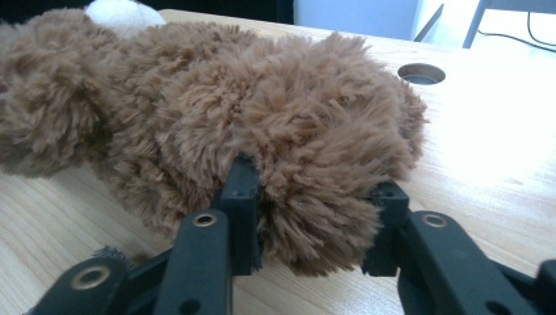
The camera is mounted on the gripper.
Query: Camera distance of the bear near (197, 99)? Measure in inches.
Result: about 4.1 inches
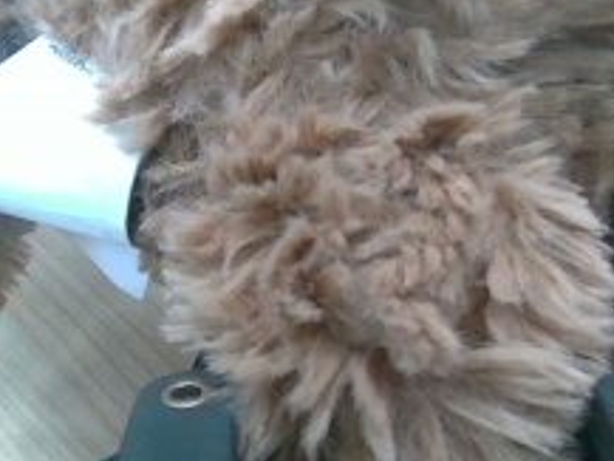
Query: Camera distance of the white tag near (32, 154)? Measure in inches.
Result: about 3.7 inches
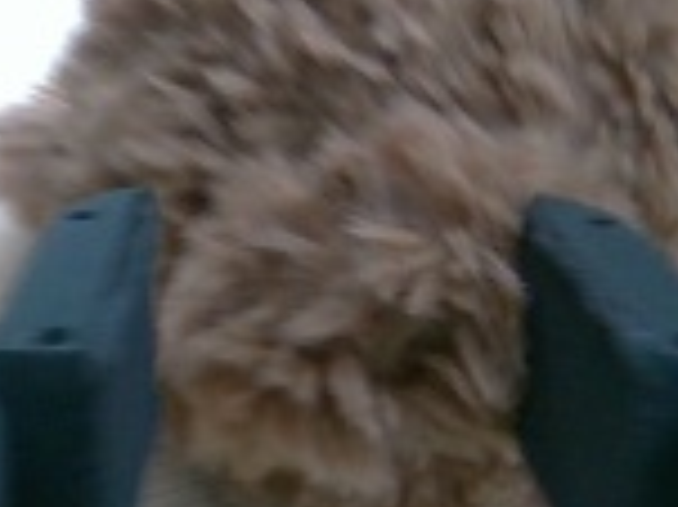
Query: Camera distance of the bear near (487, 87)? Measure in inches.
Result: about 5.0 inches
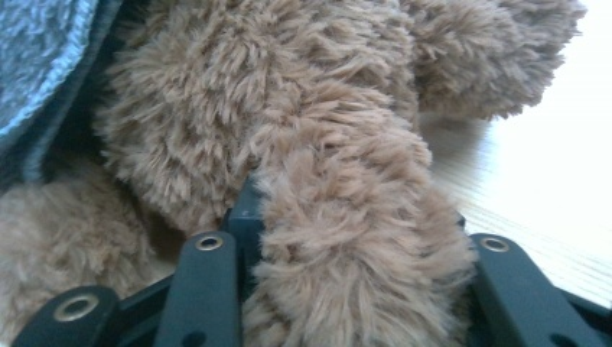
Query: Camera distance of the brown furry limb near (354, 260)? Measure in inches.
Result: about 2.4 inches
